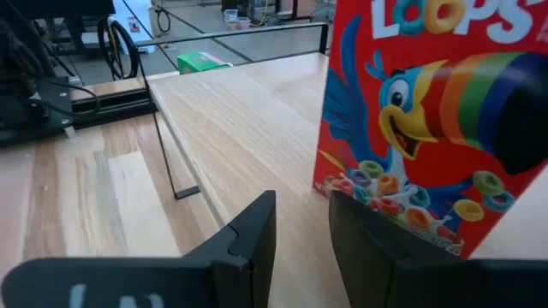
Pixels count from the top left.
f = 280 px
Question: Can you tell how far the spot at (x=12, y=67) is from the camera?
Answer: About 38.2 centimeters.

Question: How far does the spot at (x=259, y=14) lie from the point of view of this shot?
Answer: About 447.0 centimeters.

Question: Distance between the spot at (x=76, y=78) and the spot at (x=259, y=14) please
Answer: About 446.1 centimeters.

